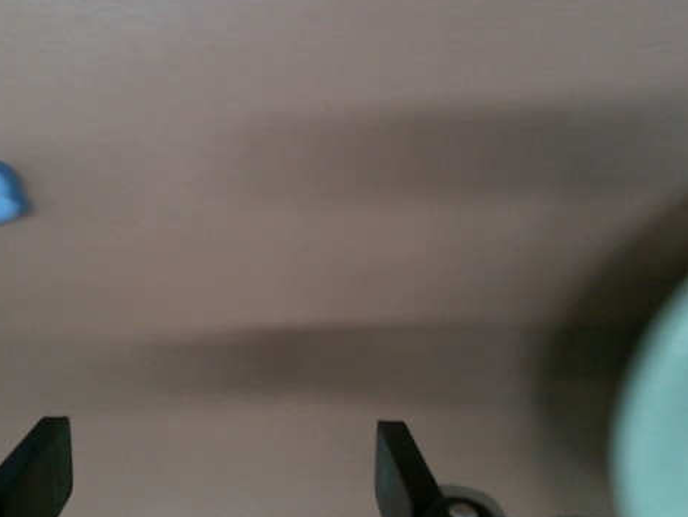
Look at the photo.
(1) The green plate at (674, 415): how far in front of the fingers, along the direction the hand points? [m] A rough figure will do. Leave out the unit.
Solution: 0.03
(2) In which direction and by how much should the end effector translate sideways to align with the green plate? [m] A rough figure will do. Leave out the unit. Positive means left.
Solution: -0.16
